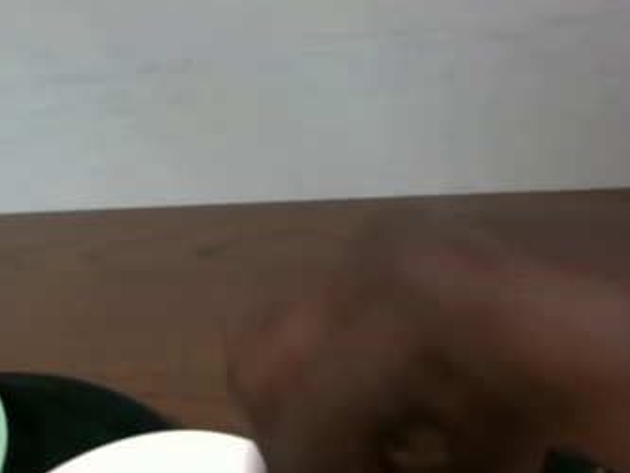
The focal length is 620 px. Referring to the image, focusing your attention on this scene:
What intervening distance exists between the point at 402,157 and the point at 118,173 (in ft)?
0.957

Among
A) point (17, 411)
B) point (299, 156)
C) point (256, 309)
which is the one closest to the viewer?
point (17, 411)

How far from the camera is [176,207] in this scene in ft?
2.177

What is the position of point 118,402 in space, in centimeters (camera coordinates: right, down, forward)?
(-12.6, 10.6, 37.3)

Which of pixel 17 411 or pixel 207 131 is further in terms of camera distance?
pixel 207 131

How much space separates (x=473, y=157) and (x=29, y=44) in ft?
1.470

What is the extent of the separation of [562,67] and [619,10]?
57mm

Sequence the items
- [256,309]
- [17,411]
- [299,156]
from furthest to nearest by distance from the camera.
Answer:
[299,156]
[256,309]
[17,411]

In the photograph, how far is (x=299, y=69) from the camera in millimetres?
588

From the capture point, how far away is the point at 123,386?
402 mm

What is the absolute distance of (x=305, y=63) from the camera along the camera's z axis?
58.6 centimetres

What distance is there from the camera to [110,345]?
451 millimetres

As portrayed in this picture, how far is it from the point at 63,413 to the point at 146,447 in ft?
0.370

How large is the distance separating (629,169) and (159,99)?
44.7cm

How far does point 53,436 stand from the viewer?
1.127 ft

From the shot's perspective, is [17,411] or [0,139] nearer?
[17,411]

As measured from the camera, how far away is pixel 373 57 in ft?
1.909

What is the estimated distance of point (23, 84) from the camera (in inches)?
23.68

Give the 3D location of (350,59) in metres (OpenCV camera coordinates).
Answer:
(0.030, -0.161, 0.583)

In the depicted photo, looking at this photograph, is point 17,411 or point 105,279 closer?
point 17,411

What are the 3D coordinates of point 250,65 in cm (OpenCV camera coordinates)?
(-6.3, -16.1, 58.8)

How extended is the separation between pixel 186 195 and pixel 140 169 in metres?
0.055

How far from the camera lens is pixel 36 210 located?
2.184ft
